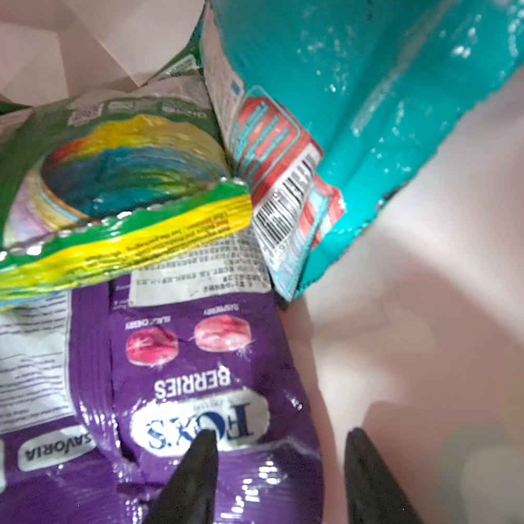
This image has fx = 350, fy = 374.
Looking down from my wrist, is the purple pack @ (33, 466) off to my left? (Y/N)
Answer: Y
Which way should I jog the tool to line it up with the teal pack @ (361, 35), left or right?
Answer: Easy: right.
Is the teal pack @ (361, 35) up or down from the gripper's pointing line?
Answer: You'd move up.
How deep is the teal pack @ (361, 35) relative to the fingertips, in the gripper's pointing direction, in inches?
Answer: Approx. 0.6 in.
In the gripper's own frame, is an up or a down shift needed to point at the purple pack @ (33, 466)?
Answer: You'd move down.
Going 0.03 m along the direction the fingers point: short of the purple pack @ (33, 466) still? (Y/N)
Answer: N
